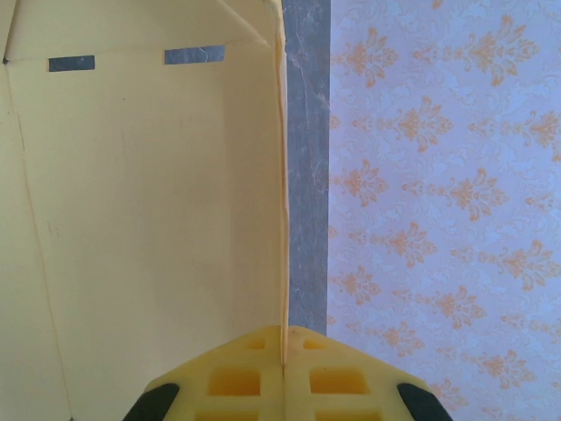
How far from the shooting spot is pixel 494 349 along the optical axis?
0.421 m

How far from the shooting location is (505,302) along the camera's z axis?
39.6 centimetres

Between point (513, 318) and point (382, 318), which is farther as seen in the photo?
point (382, 318)

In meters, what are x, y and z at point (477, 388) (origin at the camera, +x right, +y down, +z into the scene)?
(0.253, 0.228, 0.447)

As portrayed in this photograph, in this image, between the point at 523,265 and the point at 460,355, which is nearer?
the point at 523,265

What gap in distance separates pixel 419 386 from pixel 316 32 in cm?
34.5

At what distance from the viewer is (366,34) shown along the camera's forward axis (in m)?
0.376

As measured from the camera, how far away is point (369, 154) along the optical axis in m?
0.417

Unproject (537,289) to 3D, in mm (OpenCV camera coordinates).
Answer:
(276, 85, 374)

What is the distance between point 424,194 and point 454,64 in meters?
0.139

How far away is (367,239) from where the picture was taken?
1.491 ft

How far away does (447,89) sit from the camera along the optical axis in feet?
1.172

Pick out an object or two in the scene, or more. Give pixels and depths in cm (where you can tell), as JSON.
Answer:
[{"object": "patterned wall", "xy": [446, 176], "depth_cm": 38.5}, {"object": "paper box", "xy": [147, 223]}]

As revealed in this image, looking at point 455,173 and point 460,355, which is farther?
point 460,355

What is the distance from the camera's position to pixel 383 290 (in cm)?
46.8

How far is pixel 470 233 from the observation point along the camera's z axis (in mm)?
392

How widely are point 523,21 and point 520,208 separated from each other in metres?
0.176

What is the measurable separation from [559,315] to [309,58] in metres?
0.375
